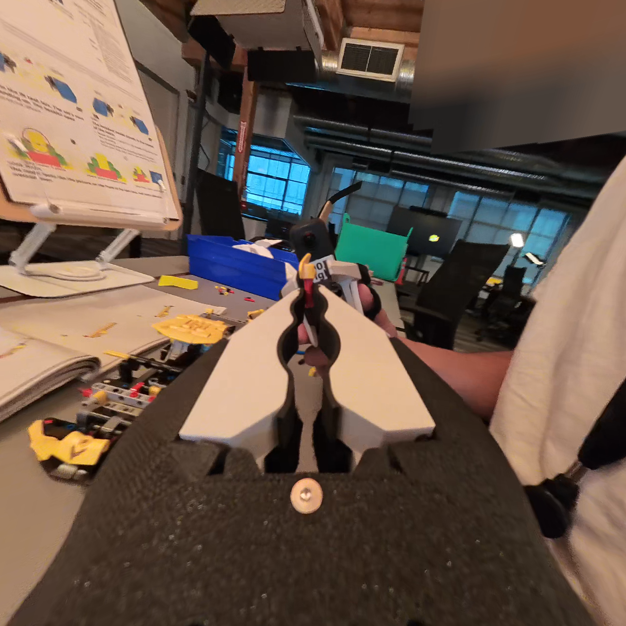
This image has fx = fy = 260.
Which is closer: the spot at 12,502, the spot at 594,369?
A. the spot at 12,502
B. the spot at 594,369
A
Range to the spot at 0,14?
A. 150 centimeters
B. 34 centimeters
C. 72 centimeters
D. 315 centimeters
B
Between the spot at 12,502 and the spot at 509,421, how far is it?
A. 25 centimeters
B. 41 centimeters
B
